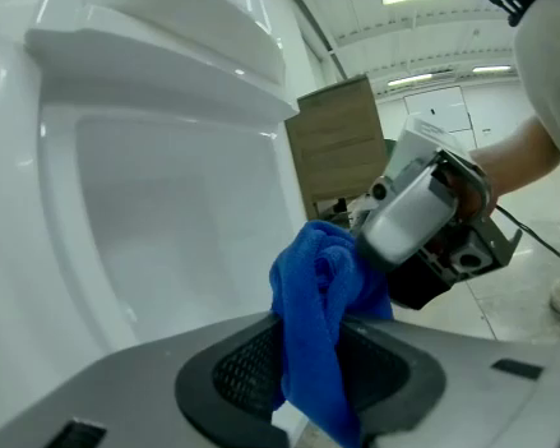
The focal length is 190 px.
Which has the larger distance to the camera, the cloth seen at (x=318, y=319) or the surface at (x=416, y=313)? the surface at (x=416, y=313)
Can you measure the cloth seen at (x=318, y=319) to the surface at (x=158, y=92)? 195 millimetres
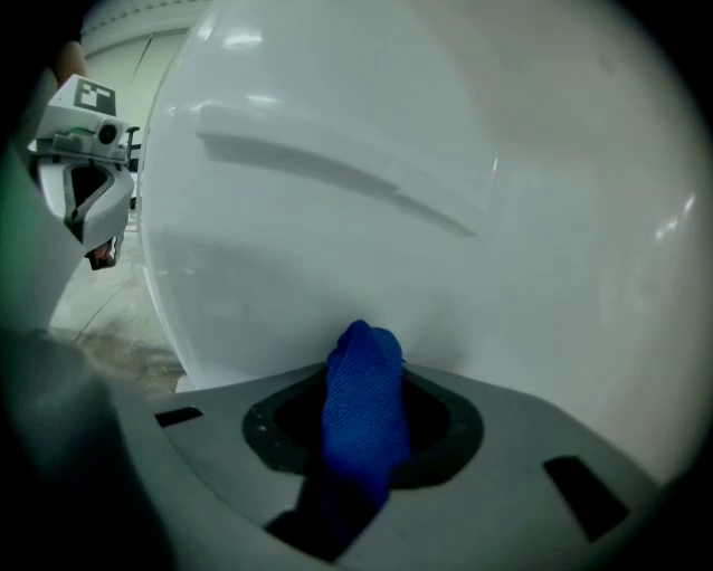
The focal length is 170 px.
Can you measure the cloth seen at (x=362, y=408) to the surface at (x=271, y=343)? 53 millimetres
